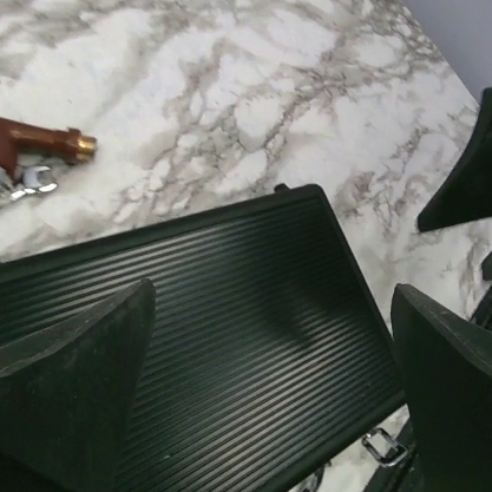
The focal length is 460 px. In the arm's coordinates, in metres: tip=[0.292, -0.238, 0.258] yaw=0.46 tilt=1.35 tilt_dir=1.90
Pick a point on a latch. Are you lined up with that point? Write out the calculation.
Latch: pixel (382, 450)
Where the gripper would land if lowered vertically: (124, 387)
Gap right in the picture ~ 0.241 m
Gap up in the picture ~ -0.041 m
Picture right, in the arm's axes = (cos(yaw), sin(yaw)) = (cos(0.46), sin(0.46)) = (0.896, 0.444)
Picture up, in the arm's axes = (-sin(yaw), cos(yaw)) = (-0.444, 0.896)
Move = gap right * picture right + gap up * picture up = 0.241 * (0.896, 0.444) + (-0.041) * (-0.444, 0.896) = (0.234, 0.070) m
New position = tip + move = (0.292, -0.238) + (0.234, 0.070) = (0.526, -0.168) m
Distance to move = sqrt(0.234**2 + 0.070**2) = 0.244 m
Lined up (within 0.02 m)? 0.244 >= 0.02, so no
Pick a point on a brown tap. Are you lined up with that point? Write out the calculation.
Brown tap: pixel (6, 143)
Where the gripper would land if lowered vertically: (124, 387)
Gap right in the picture ~ -0.111 m
Gap up in the picture ~ 0.153 m
Picture right, in the arm's axes = (cos(yaw), sin(yaw)) = (cos(0.46), sin(0.46)) = (0.896, 0.444)
Picture up, in the arm's axes = (-sin(yaw), cos(yaw)) = (-0.444, 0.896)
Move = gap right * picture right + gap up * picture up = -0.111 * (0.896, 0.444) + 0.153 * (-0.444, 0.896) = (-0.167, 0.088) m
New position = tip + move = (0.292, -0.238) + (-0.167, 0.088) = (0.125, -0.150) m
Distance to move = sqrt((-0.167)**2 + 0.088**2) = 0.189 m
Lined up (within 0.02 m)? 0.189 >= 0.02, so no
